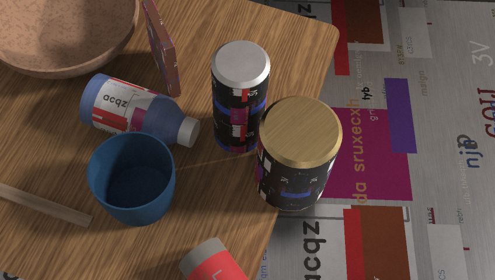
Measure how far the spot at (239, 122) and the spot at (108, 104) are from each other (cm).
13.5 cm
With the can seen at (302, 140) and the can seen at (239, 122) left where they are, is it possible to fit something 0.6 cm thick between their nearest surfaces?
Yes
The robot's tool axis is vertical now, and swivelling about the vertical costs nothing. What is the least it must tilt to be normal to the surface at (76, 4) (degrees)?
25 degrees
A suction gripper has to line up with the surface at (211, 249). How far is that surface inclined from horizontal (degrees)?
21 degrees
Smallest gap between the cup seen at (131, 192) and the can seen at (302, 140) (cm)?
7.8 cm
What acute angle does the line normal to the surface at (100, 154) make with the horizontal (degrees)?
2 degrees
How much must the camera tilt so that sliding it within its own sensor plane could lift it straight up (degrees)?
62 degrees
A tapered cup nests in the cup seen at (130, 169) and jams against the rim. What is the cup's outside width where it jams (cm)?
7.7 cm
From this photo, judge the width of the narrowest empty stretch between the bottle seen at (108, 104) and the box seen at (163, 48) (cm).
1.7 cm
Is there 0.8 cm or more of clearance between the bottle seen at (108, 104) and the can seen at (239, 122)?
Yes
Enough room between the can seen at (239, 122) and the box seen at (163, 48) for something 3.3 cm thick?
Yes
